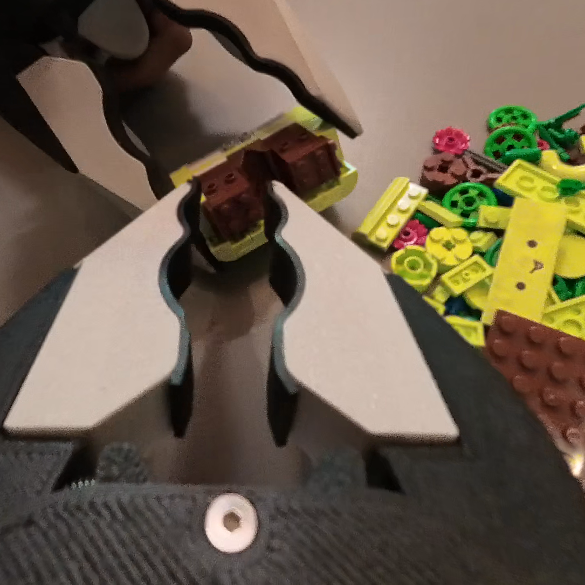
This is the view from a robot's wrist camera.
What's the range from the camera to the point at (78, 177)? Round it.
8 in
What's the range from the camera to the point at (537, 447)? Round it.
3 in
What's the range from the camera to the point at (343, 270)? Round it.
4 in
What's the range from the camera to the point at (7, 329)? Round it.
3 in
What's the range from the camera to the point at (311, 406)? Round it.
3 in
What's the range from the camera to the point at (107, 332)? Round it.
3 in
